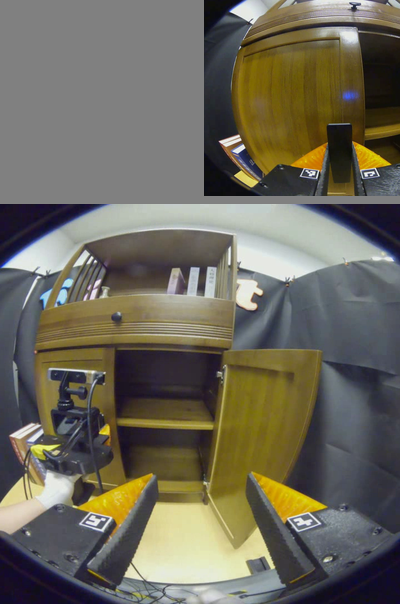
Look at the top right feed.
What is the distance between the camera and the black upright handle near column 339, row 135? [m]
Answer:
0.120 m
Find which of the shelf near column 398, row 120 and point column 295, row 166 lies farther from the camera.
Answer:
The shelf near column 398, row 120
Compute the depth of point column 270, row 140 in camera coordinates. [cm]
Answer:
19.6 cm
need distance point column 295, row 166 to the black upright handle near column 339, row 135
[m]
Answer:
0.073 m
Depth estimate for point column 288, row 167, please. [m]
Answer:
0.075 m
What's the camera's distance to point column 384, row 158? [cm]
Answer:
30.2 cm
